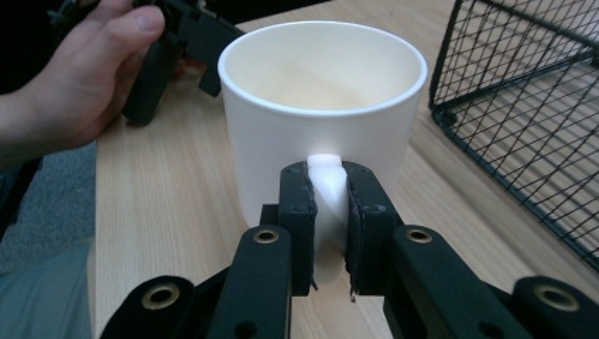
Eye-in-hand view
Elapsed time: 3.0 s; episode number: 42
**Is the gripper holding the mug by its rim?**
No, by its handle.

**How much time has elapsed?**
The elapsed time is 3.0 s.

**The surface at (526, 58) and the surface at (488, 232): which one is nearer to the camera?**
The surface at (488, 232)

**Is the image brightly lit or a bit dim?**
A bit dim.

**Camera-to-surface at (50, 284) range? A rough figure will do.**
~26 centimeters

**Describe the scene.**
A black gripper holds a white mug by its handle over a light wooden table. A black wire basket is on the right, and a person's hand is next to a black device at the upper left.

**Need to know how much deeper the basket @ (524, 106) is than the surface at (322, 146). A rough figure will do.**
~16 centimeters

